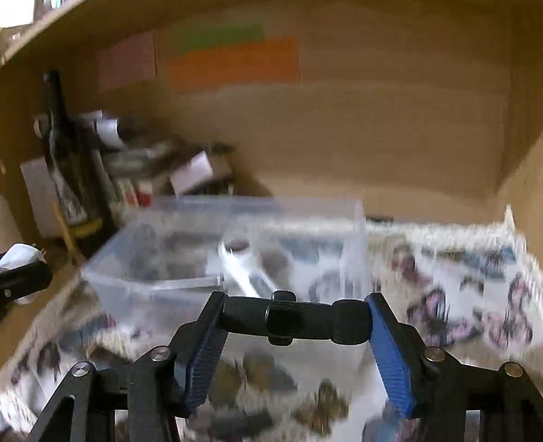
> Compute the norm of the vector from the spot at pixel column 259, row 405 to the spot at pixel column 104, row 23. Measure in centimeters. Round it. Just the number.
62
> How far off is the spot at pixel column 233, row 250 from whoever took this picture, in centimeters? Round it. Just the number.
30
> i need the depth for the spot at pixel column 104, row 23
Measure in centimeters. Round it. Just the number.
36
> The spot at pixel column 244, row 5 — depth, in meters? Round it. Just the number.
0.31
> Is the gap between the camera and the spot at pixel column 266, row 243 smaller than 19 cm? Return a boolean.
false
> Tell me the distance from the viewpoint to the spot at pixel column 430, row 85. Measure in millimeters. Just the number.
308
